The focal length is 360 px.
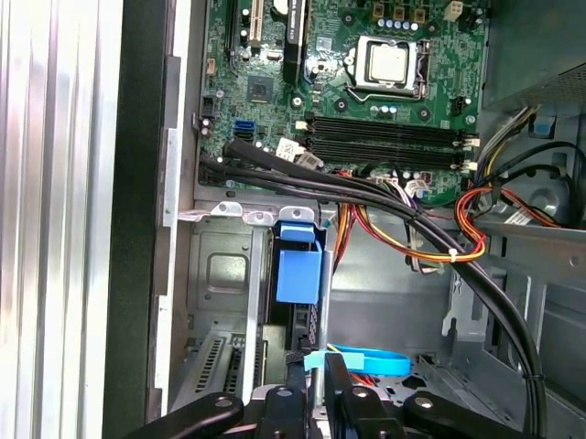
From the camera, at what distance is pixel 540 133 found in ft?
1.113

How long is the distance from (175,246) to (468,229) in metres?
0.228

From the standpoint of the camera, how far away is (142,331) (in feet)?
0.525

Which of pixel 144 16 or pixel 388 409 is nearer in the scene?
pixel 388 409

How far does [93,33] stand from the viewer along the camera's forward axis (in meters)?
0.315

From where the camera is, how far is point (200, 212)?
186 millimetres

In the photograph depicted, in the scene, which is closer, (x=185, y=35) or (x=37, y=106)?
(x=185, y=35)

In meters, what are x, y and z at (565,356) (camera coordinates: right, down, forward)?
(0.204, 0.099, 0.268)

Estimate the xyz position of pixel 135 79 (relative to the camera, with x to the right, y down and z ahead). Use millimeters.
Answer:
(-68, -62, 154)

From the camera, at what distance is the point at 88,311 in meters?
0.329

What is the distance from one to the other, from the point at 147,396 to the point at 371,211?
240mm

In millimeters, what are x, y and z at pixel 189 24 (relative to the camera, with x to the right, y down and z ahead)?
(-47, -92, 165)

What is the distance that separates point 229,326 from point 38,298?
174 mm

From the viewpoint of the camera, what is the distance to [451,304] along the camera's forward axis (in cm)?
28.6

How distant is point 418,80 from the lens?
31.9 centimetres

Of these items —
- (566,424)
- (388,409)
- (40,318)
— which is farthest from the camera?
(40,318)

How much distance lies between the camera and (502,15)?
0.313 m

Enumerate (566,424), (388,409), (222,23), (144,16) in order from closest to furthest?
(388,409), (144,16), (566,424), (222,23)

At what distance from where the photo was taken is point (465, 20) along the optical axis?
1.054ft

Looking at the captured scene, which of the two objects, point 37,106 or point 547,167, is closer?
point 37,106

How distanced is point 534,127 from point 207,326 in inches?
14.10

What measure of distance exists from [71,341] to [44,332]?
26 millimetres

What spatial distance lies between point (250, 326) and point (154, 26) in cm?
14.5
